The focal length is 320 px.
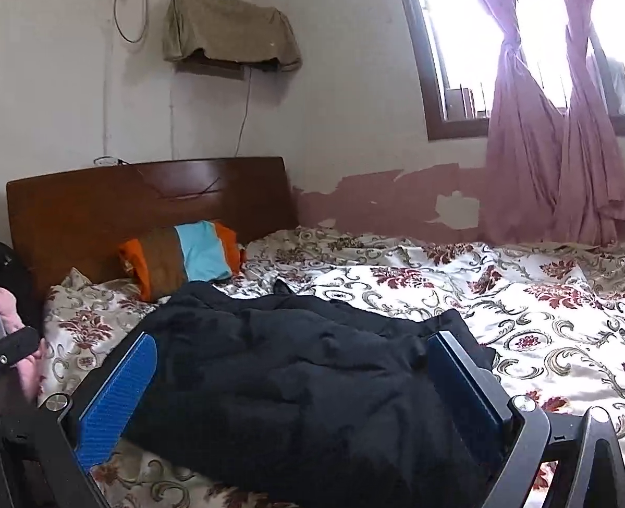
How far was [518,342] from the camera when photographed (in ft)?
1.422

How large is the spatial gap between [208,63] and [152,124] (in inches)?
18.95

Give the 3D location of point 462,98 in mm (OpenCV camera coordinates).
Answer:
(685, -685, 1221)

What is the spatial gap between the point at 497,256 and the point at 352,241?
620 mm

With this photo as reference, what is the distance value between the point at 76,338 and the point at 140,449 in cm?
45.9

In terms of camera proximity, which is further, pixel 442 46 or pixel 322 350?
pixel 442 46

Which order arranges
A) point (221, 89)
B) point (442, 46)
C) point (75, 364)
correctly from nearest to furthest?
point (75, 364) → point (442, 46) → point (221, 89)

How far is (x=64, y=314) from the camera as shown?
70.8cm

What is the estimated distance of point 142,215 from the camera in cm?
119.1

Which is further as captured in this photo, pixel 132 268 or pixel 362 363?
pixel 132 268

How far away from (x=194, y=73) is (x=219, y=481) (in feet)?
5.578

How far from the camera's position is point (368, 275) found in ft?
2.740

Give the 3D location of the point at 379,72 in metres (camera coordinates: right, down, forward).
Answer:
(0.345, -0.889, 1.397)

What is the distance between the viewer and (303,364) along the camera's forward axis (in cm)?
34.2

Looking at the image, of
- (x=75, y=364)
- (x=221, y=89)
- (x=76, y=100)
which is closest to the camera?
(x=75, y=364)

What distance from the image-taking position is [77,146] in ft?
3.400

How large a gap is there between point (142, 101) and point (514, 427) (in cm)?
161.2

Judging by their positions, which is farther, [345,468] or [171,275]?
[171,275]

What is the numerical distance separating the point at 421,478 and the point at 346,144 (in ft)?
5.256

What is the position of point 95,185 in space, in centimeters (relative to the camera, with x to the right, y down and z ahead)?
(-84.3, -26.3, 103.8)

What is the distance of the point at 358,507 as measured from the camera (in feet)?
0.763

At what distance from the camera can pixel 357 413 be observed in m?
0.280

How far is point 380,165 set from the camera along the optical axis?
5.012 ft
